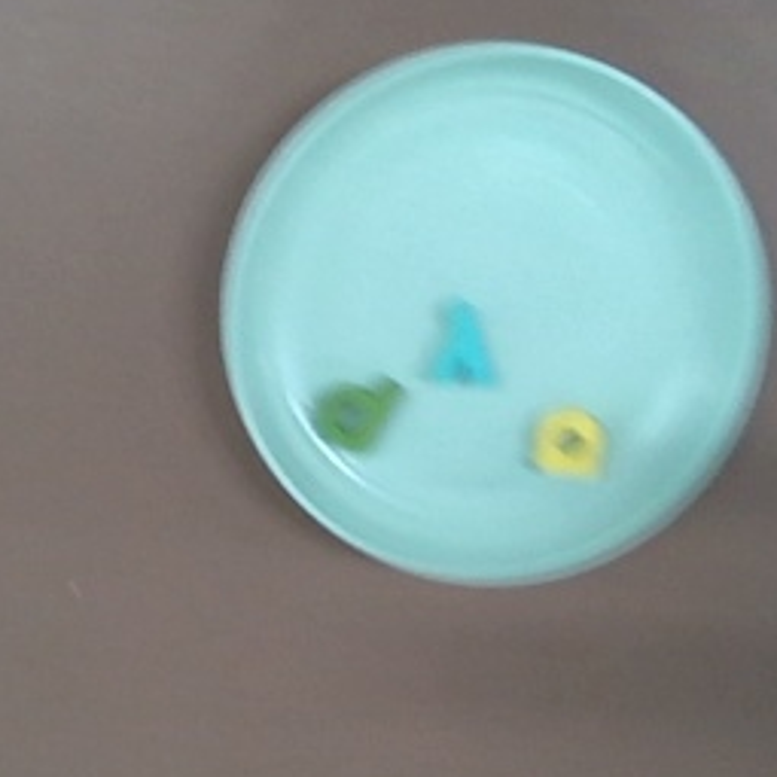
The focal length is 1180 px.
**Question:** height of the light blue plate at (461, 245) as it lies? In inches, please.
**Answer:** 0.8

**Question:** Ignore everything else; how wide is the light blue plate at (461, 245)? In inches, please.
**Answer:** 7.7

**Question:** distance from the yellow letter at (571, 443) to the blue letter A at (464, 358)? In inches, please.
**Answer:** 2.1

